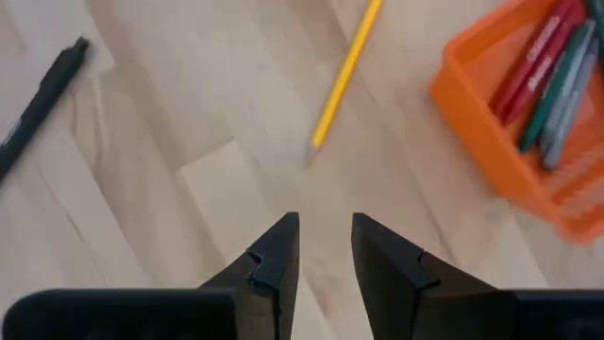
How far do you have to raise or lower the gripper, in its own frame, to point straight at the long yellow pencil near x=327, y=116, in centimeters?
2.1 centimeters up

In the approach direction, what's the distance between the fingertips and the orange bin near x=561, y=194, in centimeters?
6.3 centimeters

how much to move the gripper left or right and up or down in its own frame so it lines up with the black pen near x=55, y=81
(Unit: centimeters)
16.4 centimeters to the left, 4.2 centimeters up

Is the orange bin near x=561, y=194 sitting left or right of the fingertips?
Right

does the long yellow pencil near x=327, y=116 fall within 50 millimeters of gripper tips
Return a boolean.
False

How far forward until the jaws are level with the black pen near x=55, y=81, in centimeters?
10.2 centimeters

